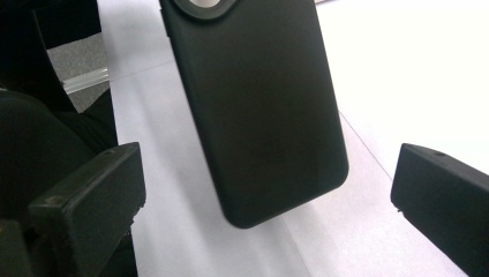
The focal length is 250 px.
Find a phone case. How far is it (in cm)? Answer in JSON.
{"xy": [260, 110], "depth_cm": 12.2}
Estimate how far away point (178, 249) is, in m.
0.182
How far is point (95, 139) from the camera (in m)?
0.288
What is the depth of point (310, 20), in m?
0.123
